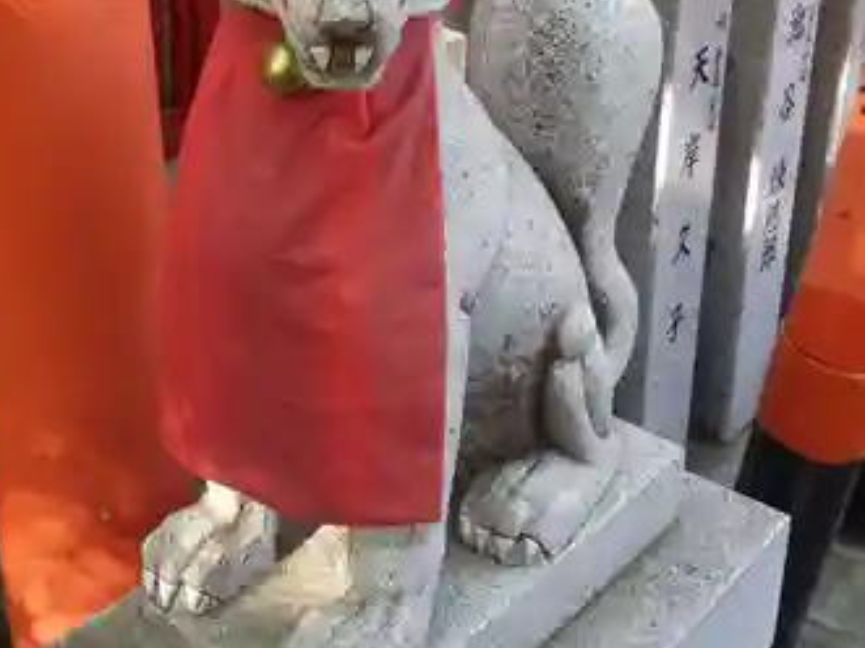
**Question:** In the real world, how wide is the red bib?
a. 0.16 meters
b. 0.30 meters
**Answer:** a

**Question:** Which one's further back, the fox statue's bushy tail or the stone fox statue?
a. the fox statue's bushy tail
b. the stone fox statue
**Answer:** a

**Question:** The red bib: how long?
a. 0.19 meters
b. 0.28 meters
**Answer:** b

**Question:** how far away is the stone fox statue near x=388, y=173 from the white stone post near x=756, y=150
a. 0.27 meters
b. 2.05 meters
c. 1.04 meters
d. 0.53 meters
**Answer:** c

